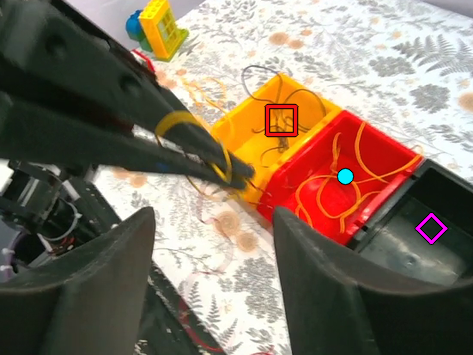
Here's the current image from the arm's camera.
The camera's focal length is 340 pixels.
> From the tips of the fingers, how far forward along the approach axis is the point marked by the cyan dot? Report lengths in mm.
227 mm.
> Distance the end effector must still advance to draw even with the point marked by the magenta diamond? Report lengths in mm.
Estimated 142 mm.
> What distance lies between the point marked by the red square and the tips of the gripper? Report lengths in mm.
approx 429 mm
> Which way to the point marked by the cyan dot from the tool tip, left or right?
I'd say right.
